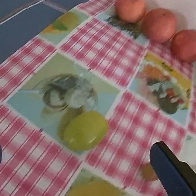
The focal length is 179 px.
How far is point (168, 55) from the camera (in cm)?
32.3
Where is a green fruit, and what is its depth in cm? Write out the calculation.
Location: (86, 131)
Edge pixels: (69, 148), (102, 115)
Size in the image = sqrt((102 - 69)^2 + (148 - 115)^2) = 47 px
Actual size ≈ 4.9 cm
Depth = focal length * actual size / size in the image = 179 * 4.9 / 47 = 18.7 cm
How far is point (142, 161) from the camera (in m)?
0.198
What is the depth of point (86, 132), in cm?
17.7
